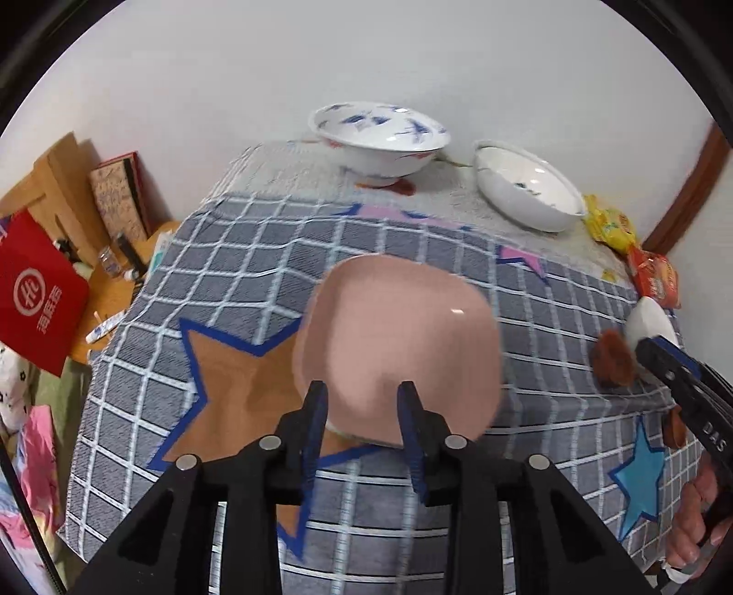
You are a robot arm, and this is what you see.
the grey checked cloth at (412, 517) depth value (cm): 15.7
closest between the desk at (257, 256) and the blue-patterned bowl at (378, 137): desk
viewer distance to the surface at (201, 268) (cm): 24.2
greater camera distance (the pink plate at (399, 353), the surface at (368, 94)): surface at (368, 94)
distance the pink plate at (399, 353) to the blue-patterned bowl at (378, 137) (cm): 34.4
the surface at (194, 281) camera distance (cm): 23.2
